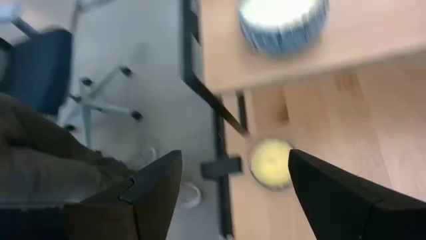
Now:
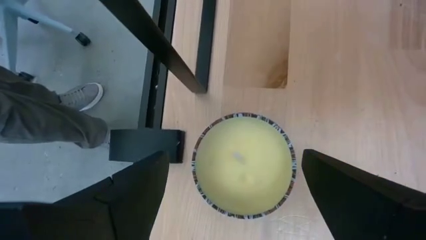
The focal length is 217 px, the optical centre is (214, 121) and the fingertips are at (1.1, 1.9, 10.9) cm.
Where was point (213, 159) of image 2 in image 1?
[259, 164]
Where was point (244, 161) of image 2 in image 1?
[274, 161]
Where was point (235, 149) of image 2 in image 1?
[269, 157]
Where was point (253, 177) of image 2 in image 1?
[280, 168]
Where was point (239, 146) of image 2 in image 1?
[270, 155]
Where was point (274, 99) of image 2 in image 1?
[284, 130]
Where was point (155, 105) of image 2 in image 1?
[221, 147]
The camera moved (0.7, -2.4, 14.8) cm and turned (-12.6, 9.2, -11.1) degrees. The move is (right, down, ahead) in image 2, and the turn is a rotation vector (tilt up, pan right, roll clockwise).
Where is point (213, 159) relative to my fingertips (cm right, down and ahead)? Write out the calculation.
In image 1: (259, 164)
Lens distortion: small
With the camera's turn undone = (259, 164) rotated by (12.6, -9.2, 11.1) degrees = (219, 120)
Shift in y = 120 - 159 = -39 px
Pixels from centre = 120 - 121 = -1 px
Depth = (focal length × move down - pixels from centre × move ahead) / shift = (217 × (-2.4) - (-1) × 14.8) / (-39) = (-520.8 - (-14.8)) / (-39) = -506 / (-39) = 13.0 cm
Right of the camera = (x - centre x) × depth / focal length = (213 - 214) × 13.0 / 217 = -0.1 cm
Down from the camera = (y - centre y) × depth / focal length = (159 - 121) × 13.0 / 217 = 2.3 cm
Offset = (right, down, depth) - fingertips = (-0.1, 2.3, 13.0) - (1.1, 1.9, 10.9) = (-1.2, 0.4, 2.1) cm
If I closed now, would that point be between the fingertips? no
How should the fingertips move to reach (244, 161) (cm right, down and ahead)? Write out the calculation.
In image 1: (274, 161)
Lens distortion: small
With the camera's turn undone = (274, 161) rotated by (12.6, -9.2, 11.1) degrees = (233, 120)
Shift in y = 120 - 161 = -41 px
Pixels from centre = 120 - 121 = -1 px
Depth = (focal length × move down - pixels from centre × move ahead) / shift = (217 × (-2.4) - (-1) × 14.8) / (-41) = (-520.8 - (-14.8)) / (-41) = -506 / (-41) = 12.3 cm
Right of the camera = (x - centre x) × depth / focal length = (244 - 214) × 12.3 / 217 = 1.7 cm
Down from the camera = (y - centre y) × depth / focal length = (161 - 121) × 12.3 / 217 = 2.3 cm
Offset = (right, down, depth) - fingertips = (1.7, 2.3, 12.3) - (1.1, 1.9, 10.9) = (0.6, 0.4, 1.4) cm
If I closed now, would that point be between the fingertips? maybe
